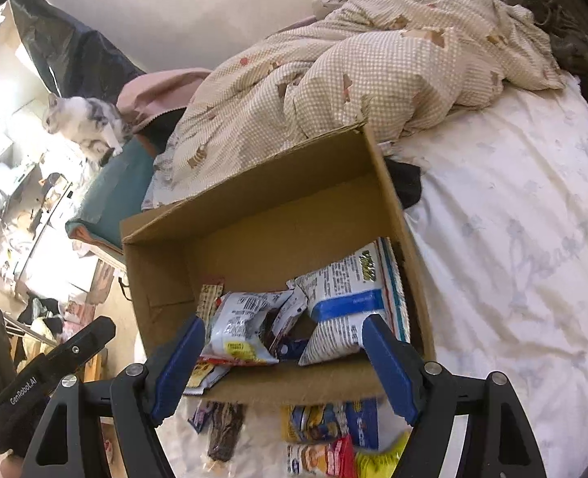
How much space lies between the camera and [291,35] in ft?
1.50

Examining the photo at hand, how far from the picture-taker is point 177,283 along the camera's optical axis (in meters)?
0.30

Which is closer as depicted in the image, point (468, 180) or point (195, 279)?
point (468, 180)

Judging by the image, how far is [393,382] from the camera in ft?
0.24

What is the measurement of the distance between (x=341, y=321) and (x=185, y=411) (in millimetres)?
268

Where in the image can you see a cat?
[83, 123]

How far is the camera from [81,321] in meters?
1.51

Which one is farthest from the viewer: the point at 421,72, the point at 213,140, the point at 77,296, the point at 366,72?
the point at 77,296

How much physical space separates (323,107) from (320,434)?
424 millimetres

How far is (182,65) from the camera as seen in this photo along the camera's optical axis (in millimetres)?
1139

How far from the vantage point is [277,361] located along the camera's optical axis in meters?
0.21

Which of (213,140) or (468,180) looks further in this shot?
(213,140)

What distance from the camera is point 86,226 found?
428 millimetres

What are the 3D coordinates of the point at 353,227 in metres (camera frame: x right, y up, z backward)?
(0.060, 0.011, -0.250)

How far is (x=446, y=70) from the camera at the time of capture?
0.777ft

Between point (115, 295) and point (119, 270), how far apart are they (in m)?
0.64

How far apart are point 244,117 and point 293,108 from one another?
0.11 metres

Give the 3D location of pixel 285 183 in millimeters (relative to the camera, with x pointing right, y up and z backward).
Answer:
(-7, 50, -224)
